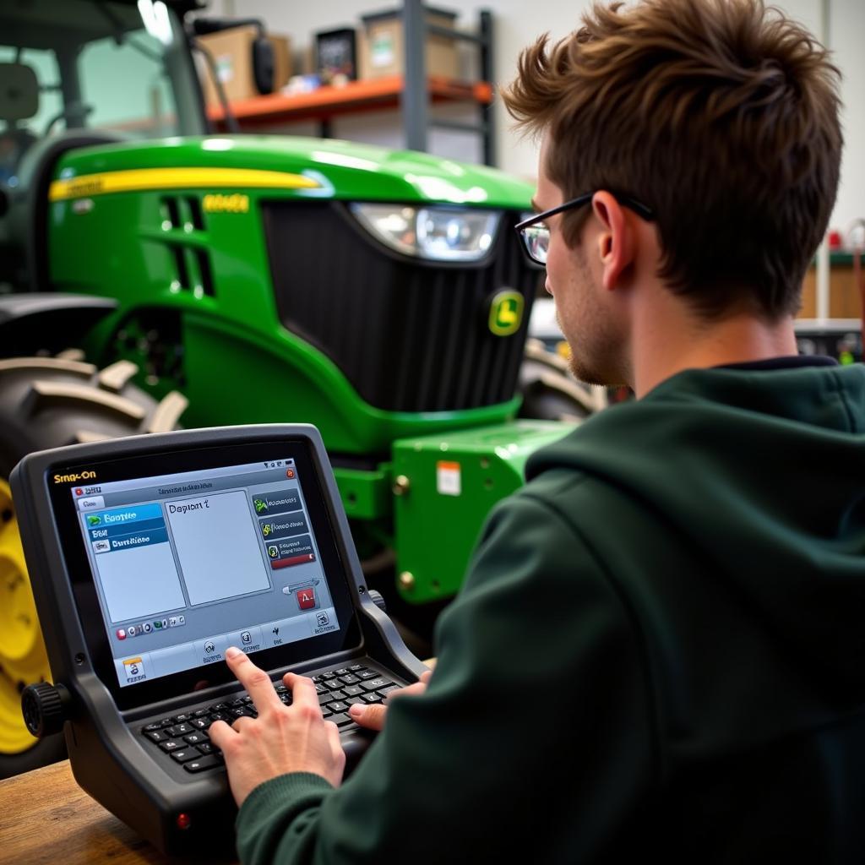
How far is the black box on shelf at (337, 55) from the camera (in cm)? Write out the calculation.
Edge pixels: (329, 29), (329, 83)
Actual size ~ 32.1 cm
Apparent size = 83 - 29 = 54 px
Focal length ~ 1100 px
Distance = focal length * actual size / apparent size = 1100 * 32.1 / 54 = 653.9 cm
